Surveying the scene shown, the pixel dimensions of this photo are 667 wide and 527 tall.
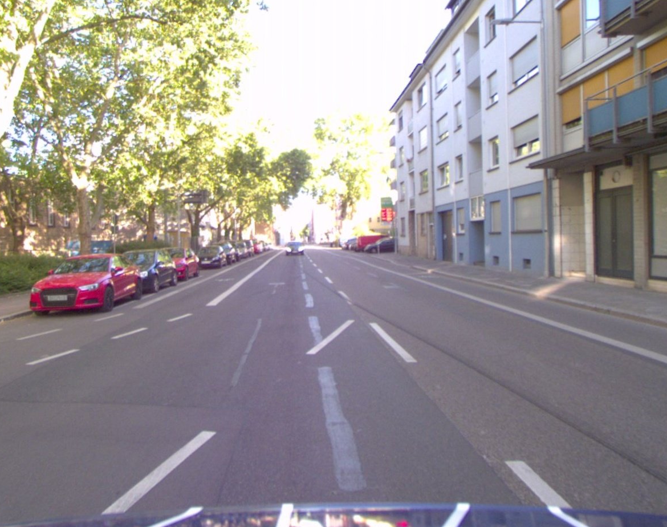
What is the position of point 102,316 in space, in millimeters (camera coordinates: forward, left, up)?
(12002, 5560, -1270)

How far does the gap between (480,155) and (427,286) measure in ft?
36.6

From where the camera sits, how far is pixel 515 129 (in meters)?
20.9

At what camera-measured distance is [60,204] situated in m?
50.5

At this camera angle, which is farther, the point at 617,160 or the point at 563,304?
the point at 617,160

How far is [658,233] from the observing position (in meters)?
13.6

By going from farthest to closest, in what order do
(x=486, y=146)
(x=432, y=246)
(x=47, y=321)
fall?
(x=432, y=246) > (x=486, y=146) > (x=47, y=321)

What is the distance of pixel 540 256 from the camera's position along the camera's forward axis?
1919 centimetres

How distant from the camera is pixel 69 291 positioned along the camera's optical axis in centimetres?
1136

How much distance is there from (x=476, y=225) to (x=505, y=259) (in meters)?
4.73

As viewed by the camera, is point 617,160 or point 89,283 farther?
point 617,160

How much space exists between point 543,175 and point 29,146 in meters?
34.6

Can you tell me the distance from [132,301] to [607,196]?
1380 cm

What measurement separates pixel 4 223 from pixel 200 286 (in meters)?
30.7

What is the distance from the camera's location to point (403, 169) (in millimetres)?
42565

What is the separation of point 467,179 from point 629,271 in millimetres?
13164

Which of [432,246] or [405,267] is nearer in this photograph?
[405,267]

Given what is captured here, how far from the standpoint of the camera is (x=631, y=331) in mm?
9816

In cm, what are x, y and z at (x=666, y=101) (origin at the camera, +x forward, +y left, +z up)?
(1062, -640, 316)

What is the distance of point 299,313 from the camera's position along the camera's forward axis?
38.6 ft

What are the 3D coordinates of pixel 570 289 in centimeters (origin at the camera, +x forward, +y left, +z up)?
(1533, -657, -71)

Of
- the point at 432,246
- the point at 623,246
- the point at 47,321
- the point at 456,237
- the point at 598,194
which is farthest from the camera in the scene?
the point at 432,246

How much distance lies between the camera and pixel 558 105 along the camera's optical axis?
57.4ft
